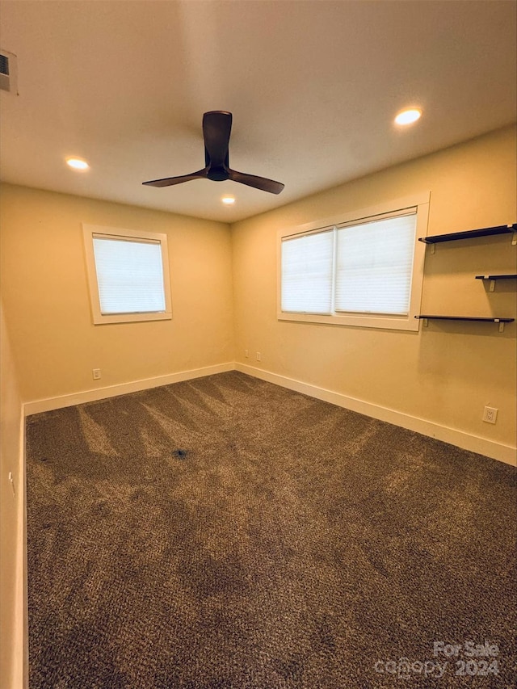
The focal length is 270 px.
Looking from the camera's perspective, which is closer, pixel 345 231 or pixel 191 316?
pixel 345 231

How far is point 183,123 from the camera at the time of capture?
1.85 metres

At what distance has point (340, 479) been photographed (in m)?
2.01

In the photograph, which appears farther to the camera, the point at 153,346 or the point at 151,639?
the point at 153,346

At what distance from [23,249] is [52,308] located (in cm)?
66

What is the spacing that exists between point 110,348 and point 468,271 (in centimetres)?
397

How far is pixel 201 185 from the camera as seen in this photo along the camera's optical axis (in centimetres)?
280

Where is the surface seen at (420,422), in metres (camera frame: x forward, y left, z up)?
(2.63, -1.57, -0.75)

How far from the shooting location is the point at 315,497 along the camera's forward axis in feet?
6.04

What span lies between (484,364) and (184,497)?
8.30 feet

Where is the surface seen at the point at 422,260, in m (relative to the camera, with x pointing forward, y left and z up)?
(2.44, -1.47, 0.76)

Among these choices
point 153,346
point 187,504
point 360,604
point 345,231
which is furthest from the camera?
point 153,346

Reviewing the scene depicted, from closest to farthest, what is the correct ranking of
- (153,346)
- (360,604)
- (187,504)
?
(360,604) → (187,504) → (153,346)

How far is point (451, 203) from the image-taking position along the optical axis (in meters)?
2.24

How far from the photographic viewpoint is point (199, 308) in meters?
4.31

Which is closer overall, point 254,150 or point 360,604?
point 360,604

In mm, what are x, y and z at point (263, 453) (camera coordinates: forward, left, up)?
(2334, -45, -940)

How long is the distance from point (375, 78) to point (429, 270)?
1512mm

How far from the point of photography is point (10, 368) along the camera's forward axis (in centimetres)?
257

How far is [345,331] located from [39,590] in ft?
10.0

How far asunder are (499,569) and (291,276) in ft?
10.4

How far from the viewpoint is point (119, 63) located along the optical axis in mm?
1373

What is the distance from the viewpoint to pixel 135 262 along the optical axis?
363 centimetres
